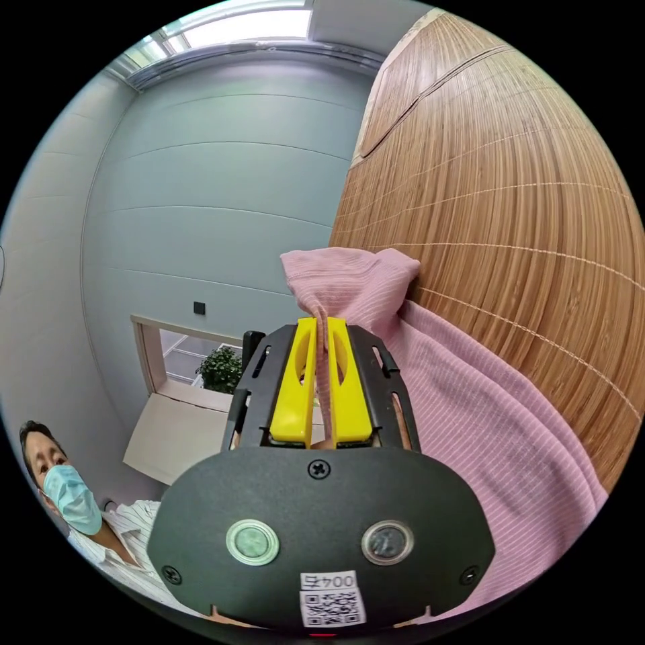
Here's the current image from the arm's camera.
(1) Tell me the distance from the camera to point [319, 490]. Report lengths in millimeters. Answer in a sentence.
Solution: The range from the camera to point [319, 490] is 40 mm.
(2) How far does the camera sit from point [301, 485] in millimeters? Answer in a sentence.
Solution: The distance from the camera to point [301, 485] comes out to 41 mm.
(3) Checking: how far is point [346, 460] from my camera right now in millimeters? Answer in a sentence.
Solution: Looking through the camera, point [346, 460] is about 48 mm away.
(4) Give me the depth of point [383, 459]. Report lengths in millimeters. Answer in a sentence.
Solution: Point [383, 459] sits 48 mm from the camera.
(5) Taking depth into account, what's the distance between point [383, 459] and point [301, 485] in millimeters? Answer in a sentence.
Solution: Measured point to point, point [383, 459] and point [301, 485] are 25 mm apart.
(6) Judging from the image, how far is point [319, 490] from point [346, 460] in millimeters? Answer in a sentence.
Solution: Point [319, 490] and point [346, 460] are 12 mm apart.
